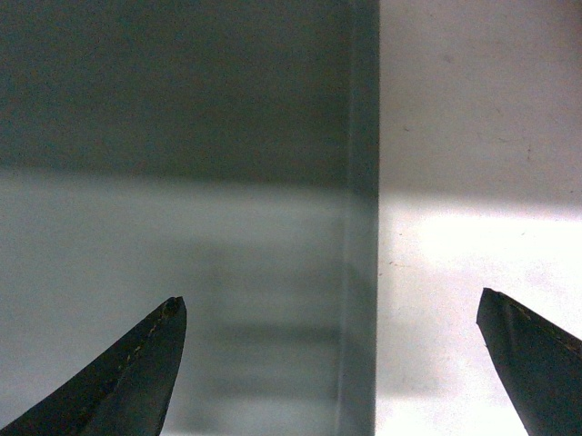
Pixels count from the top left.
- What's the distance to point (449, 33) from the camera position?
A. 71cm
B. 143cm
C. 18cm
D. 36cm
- C
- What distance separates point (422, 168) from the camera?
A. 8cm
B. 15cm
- B
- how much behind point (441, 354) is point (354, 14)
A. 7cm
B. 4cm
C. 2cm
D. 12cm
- B
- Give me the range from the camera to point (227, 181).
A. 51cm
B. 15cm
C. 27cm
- B
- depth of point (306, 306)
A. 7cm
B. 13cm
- B
